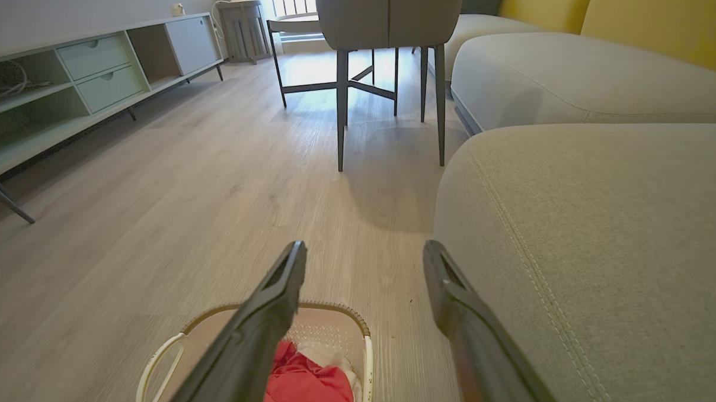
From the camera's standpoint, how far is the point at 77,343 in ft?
2.014

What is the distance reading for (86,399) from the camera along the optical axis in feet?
1.667

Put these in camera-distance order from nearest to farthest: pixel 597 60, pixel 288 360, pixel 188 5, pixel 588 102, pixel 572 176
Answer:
pixel 572 176 < pixel 288 360 < pixel 588 102 < pixel 597 60 < pixel 188 5

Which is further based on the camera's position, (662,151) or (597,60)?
(597,60)

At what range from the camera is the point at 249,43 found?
281.9cm

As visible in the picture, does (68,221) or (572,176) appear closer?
(572,176)

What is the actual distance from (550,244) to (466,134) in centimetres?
110.3

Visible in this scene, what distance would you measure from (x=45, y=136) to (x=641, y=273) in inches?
75.79

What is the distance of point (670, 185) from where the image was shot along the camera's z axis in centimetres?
29.8

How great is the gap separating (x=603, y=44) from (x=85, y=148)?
7.881 ft

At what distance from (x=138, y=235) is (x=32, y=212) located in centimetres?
59.8

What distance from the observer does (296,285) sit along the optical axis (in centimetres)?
9.5

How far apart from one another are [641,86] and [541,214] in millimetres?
571

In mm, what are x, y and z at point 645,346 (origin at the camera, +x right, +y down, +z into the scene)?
(206, 104, 199)

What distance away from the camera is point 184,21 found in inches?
79.52

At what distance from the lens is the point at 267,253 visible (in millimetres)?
791

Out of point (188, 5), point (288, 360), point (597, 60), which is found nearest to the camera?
point (288, 360)

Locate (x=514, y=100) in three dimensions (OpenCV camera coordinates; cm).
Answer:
(45.5, -29.3, 83.7)

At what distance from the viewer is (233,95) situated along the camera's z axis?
216.2 centimetres

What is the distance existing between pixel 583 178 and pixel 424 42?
0.727 meters

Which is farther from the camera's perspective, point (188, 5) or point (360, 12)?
point (188, 5)

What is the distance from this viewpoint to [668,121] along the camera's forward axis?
1.787ft

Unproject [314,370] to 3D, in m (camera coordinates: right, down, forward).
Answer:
(-0.070, 0.273, 0.469)
